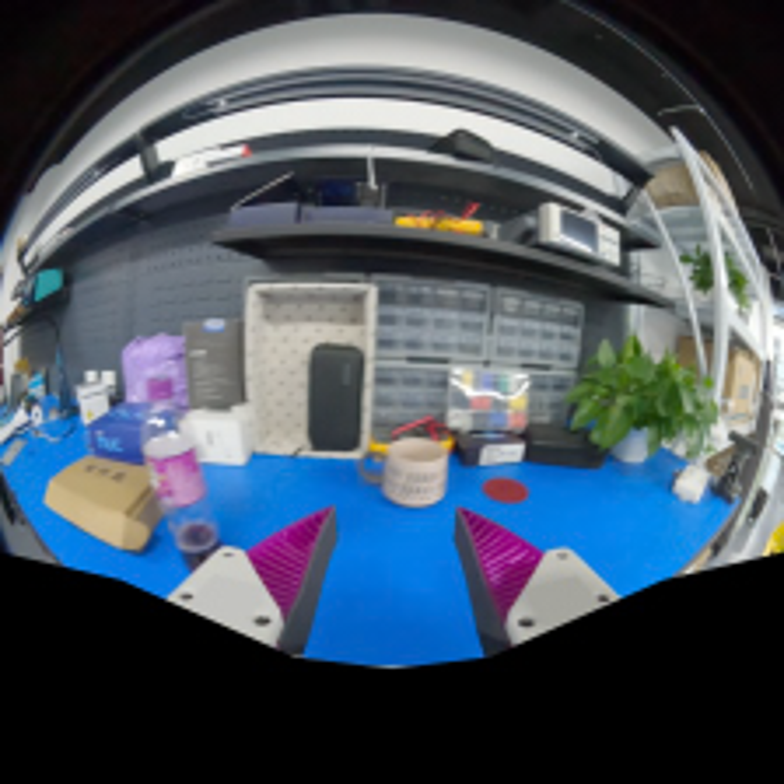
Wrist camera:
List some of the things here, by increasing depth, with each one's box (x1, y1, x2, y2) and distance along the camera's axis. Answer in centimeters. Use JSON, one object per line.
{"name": "plastic bottle", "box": [140, 378, 220, 570], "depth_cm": 22.2}
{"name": "beige mug", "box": [382, 438, 448, 508], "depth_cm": 44.0}
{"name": "red round coaster", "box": [483, 480, 528, 504], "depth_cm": 51.0}
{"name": "white box", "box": [182, 402, 252, 466], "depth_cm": 52.9}
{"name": "purple bag", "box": [122, 332, 189, 410], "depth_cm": 53.3}
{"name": "black case", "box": [308, 343, 364, 452], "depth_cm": 57.6}
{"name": "gray box", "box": [182, 318, 245, 410], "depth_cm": 57.6}
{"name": "black case", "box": [525, 424, 606, 469], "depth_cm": 59.4}
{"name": "white box", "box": [245, 284, 378, 458], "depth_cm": 61.6}

